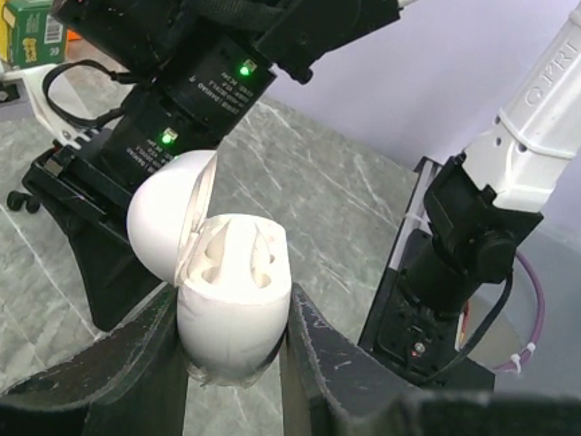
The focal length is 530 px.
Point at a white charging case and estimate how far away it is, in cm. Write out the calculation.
Position in the image: (227, 259)
Opposite edges: (172, 162), (267, 365)
Apparent size = sqrt((267 - 172)^2 + (365 - 162)^2) = 224 px
True size ≈ 4.9 cm
Distance = focal length * true size / apparent size = 530 * 4.9 / 224 = 11.6 cm
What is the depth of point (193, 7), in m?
0.26
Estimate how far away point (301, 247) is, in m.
0.53
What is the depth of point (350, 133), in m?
0.78
